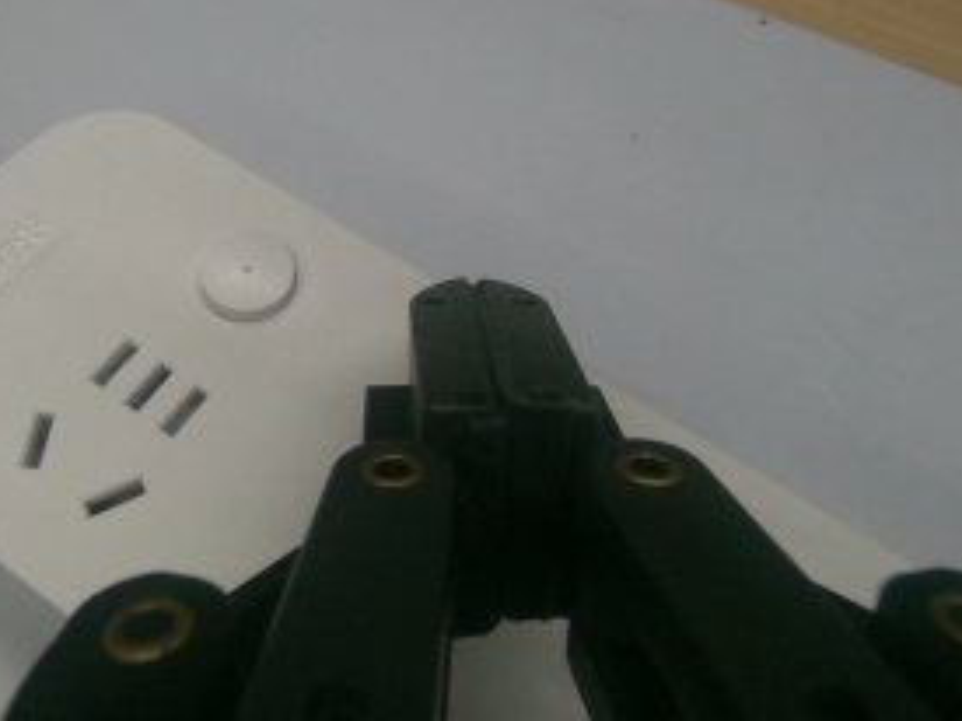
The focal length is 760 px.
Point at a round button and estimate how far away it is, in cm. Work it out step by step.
Position in the image: (246, 278)
Edge pixels: (201, 276), (295, 276)
Size in the image = 295 - 201 = 94 px
Real size ≈ 1.4 cm
Distance = focal length * real size / size in the image = 760 * 1.4 / 94 = 11.3 cm
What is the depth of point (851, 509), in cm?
14.1
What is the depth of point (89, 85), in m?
0.174
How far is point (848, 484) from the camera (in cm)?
14.3
